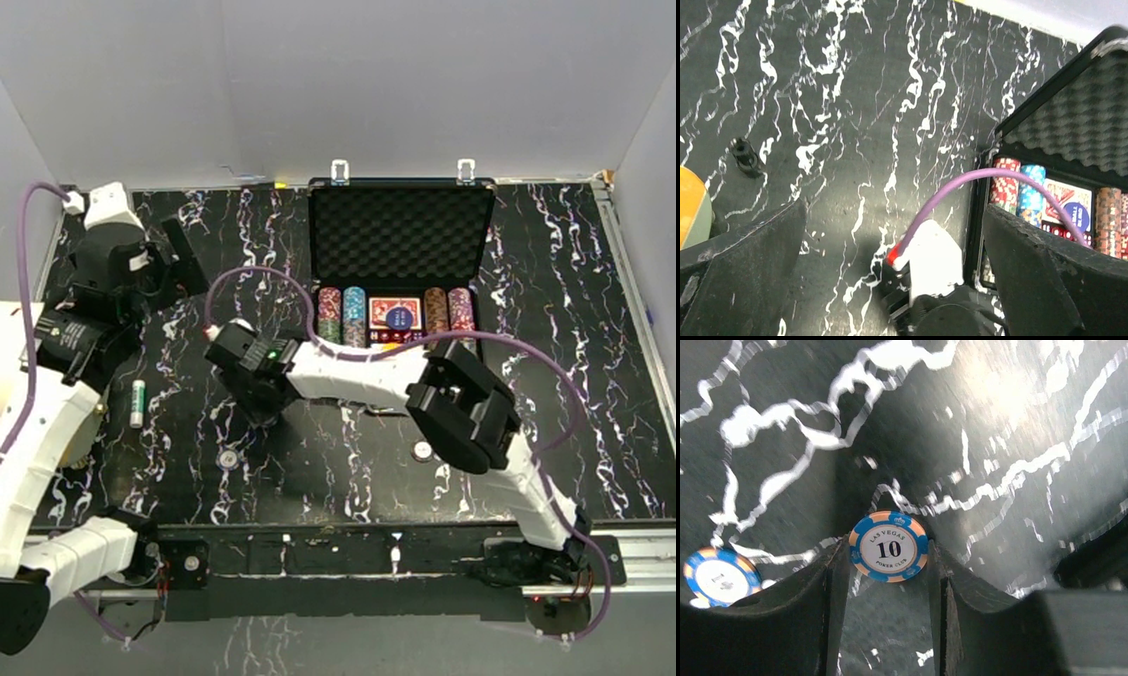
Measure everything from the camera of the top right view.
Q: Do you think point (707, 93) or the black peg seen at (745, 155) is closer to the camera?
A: black peg seen at (745, 155)
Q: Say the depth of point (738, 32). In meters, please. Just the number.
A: 0.431
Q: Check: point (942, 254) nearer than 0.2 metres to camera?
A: no
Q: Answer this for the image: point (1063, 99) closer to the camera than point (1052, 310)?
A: no
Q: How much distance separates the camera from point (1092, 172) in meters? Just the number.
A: 0.490
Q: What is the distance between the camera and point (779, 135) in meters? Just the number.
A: 0.414
